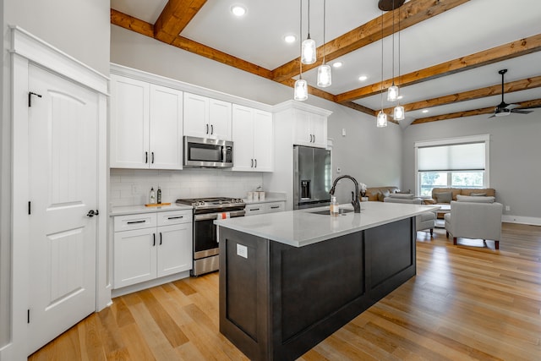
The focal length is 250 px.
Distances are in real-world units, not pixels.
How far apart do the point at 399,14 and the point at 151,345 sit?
413 cm

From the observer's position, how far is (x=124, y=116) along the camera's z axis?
2871mm

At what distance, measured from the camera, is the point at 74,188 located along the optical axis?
217 cm

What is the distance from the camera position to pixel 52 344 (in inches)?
75.1

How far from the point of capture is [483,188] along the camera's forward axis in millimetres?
7387

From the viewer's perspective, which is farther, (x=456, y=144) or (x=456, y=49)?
(x=456, y=144)

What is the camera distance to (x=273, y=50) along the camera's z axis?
400 centimetres

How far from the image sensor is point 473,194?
276 inches

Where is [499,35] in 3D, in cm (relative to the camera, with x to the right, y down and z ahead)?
(329, -208, 363)

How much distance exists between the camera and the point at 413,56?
4.22 m

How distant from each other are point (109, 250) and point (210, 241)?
44.4 inches

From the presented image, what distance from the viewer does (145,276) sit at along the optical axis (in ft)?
9.19

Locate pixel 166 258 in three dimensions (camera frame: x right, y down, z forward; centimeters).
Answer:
(-122, 91, 296)

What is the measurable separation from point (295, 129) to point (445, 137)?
21.1ft

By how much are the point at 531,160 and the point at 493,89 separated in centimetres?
265

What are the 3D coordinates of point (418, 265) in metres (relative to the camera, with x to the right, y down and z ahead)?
(2.10, 1.21, 3.56)

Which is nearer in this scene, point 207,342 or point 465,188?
point 207,342

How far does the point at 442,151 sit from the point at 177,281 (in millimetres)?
8699

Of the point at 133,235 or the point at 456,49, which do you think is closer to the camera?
the point at 133,235

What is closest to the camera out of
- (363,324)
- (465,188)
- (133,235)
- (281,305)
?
(281,305)

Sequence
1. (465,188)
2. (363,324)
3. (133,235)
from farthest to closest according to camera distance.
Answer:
1. (465,188)
2. (133,235)
3. (363,324)

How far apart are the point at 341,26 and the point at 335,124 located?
2.93 m

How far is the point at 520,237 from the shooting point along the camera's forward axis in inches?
202
